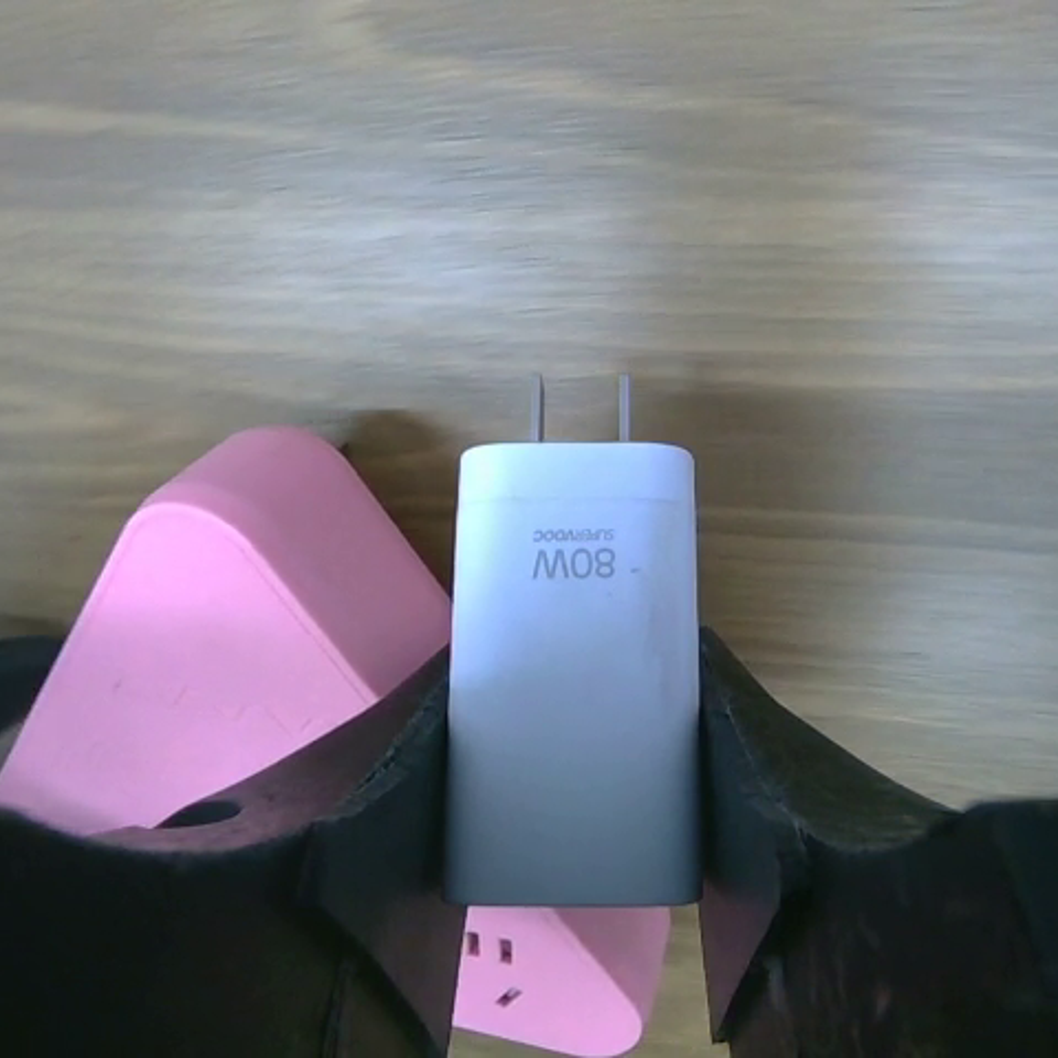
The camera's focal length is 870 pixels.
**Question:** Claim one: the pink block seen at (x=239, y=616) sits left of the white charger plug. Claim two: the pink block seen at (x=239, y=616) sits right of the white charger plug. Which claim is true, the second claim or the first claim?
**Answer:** The first claim.

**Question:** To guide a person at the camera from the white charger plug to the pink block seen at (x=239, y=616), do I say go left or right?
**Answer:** Left.

